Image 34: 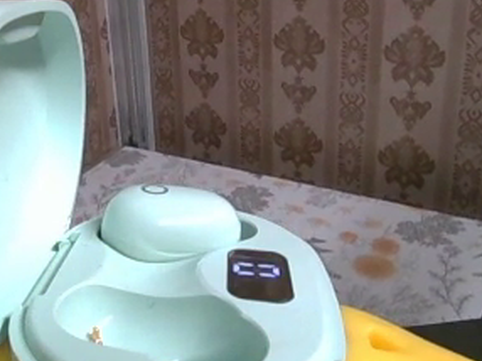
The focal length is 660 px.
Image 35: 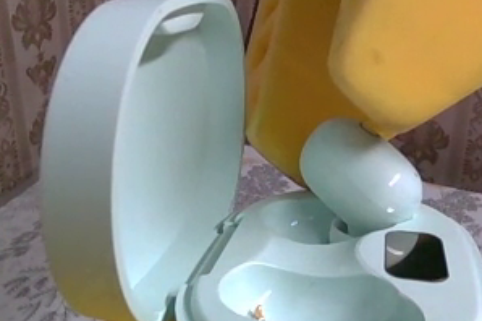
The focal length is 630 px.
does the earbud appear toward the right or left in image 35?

Right.

